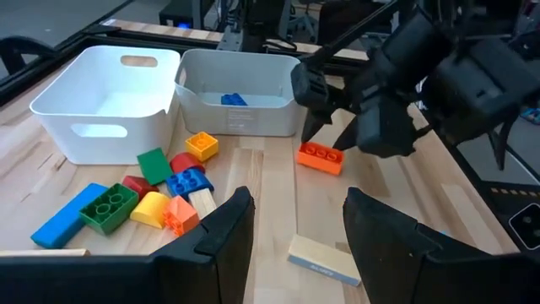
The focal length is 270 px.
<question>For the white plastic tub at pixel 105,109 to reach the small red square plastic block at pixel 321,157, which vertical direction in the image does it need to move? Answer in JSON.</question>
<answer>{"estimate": "down"}</answer>
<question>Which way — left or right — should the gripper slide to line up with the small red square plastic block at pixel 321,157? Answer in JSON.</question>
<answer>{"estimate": "right"}</answer>
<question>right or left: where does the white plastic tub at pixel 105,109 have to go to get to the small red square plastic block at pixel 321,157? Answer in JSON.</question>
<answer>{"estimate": "right"}</answer>
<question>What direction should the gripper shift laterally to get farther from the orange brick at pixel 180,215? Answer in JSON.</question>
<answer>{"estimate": "right"}</answer>
